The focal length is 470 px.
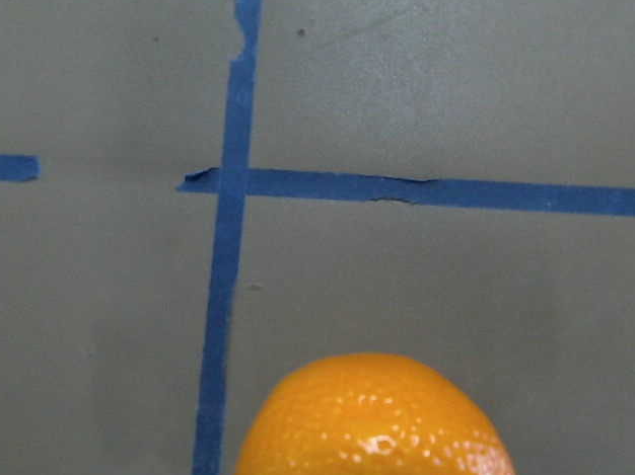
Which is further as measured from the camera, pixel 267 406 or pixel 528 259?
pixel 528 259

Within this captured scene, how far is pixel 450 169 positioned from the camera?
0.172 metres

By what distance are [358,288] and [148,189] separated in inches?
3.41

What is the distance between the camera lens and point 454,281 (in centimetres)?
16.9

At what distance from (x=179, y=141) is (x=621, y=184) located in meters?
0.164

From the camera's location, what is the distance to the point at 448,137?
173 millimetres

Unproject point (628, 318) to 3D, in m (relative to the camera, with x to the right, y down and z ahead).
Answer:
(0.110, 0.029, 0.165)

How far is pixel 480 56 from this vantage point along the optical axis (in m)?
0.176

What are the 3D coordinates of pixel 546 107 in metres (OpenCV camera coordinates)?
(0.085, -0.048, 0.173)

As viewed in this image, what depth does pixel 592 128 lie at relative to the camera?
0.564 feet

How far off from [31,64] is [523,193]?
0.638ft

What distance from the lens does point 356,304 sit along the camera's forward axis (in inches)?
6.66

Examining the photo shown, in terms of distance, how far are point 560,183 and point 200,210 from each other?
5.22 inches

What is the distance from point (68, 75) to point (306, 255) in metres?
0.117

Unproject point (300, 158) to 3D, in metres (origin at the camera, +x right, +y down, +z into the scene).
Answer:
(-0.006, -0.030, 0.175)

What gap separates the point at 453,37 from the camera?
177mm

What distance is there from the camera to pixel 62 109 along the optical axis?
7.08 inches

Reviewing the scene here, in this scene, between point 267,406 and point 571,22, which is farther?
point 571,22

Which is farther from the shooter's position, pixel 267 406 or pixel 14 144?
pixel 14 144

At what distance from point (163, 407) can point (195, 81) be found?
0.400 feet

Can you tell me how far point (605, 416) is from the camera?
6.39 inches
